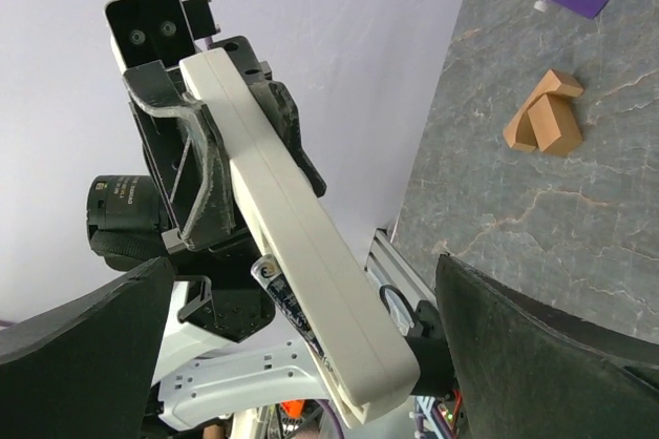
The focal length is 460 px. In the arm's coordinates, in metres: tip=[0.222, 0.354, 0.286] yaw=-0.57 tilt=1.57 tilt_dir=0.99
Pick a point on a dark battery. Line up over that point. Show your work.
Dark battery: pixel (289, 302)
Where the gripper would land: (302, 266)
Error right in the picture ≈ 0.003 m
Error up in the picture ≈ -0.016 m
Picture right, in the arm's axes = (cos(yaw), sin(yaw)) = (cos(-0.57), sin(-0.57)) = (0.842, -0.540)
Picture up, in the arm's axes = (-sin(yaw), cos(yaw)) = (0.540, 0.842)
Move = error right · picture right + error up · picture up = 0.003 · (0.842, -0.540) + (-0.016) · (0.540, 0.842) = (-0.006, -0.015) m
New position = tip + move = (0.222, 0.354) + (-0.006, -0.015) = (0.216, 0.339) m
Distance to move = √((-0.006)² + (-0.015)²) = 0.016 m
Already lined up (within 0.02 m)? 0.016 < 0.02, so yes
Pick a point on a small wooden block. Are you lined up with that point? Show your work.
Small wooden block: pixel (546, 119)
Where the gripper would land: (302, 266)
Error right in the picture ≈ -0.056 m (measured in the arm's xy plane; from this camera angle, the point appears right of the landing spot)
Error up in the picture ≈ 0.236 m
Picture right, in the arm's axes = (cos(yaw), sin(yaw)) = (cos(-0.57), sin(-0.57)) = (0.842, -0.540)
Picture up, in the arm's axes = (-sin(yaw), cos(yaw)) = (0.540, 0.842)
Move = error right · picture right + error up · picture up = -0.056 · (0.842, -0.540) + 0.236 · (0.540, 0.842) = (0.080, 0.229) m
New position = tip + move = (0.222, 0.354) + (0.080, 0.229) = (0.302, 0.583) m
Distance to move = √(0.080² + 0.229²) = 0.243 m
Lined up (within 0.02 m)? 0.243 ≥ 0.02, so no
